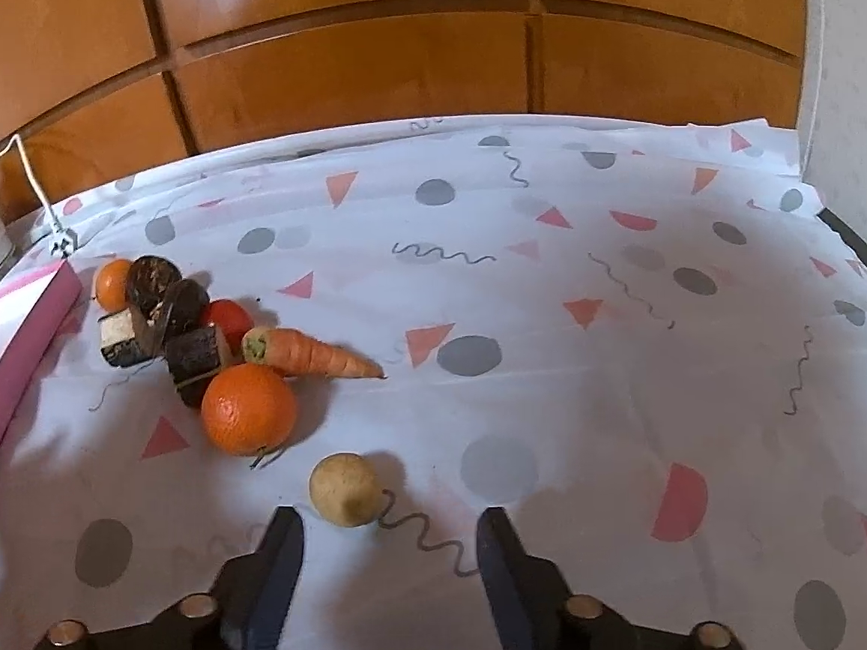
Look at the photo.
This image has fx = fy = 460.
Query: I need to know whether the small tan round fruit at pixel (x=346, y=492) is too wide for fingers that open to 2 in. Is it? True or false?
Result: false
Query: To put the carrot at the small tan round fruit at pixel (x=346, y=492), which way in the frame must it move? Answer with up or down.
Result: down
